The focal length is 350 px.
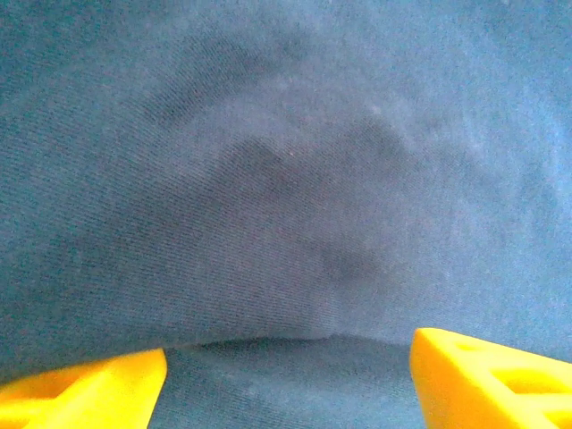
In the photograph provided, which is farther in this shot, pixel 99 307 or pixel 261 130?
pixel 261 130

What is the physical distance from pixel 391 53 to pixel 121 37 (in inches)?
3.34

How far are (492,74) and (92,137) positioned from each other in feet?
0.478

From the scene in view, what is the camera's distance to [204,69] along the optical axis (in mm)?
96

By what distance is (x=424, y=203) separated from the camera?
0.127 meters

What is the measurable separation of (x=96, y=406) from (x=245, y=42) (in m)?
0.096

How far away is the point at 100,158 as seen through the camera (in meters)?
0.085

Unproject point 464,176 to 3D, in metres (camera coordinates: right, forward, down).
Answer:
(0.070, 0.134, -0.015)

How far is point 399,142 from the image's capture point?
122mm

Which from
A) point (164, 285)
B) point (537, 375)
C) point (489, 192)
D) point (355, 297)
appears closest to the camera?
point (537, 375)

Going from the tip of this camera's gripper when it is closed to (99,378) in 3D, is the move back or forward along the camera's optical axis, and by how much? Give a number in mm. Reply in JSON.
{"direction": "back", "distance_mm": 26}

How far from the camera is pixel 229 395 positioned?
9.8 cm

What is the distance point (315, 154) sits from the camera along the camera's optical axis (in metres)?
0.110

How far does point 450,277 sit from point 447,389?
2.59 inches

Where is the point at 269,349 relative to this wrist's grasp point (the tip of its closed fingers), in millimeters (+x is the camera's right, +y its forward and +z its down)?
(-4, 12, 5)

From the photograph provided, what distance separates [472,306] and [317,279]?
0.233 ft

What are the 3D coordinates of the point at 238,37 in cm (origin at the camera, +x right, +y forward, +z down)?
(-1.2, 10.0, -5.1)

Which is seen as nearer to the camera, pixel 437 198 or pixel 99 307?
pixel 99 307

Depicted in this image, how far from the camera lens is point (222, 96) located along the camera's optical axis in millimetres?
98

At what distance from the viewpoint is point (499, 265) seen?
0.143 meters

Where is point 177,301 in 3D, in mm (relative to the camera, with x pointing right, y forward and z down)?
(-27, 90, 22)

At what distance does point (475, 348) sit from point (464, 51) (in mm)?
111

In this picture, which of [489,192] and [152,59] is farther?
[489,192]

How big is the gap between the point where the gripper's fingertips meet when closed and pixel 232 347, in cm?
1.7

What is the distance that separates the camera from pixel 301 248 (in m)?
0.109

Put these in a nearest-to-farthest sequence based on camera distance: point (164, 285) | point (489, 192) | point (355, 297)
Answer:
point (164, 285) < point (355, 297) < point (489, 192)

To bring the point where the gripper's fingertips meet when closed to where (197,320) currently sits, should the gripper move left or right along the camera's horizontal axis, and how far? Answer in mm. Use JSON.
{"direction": "left", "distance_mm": 23}
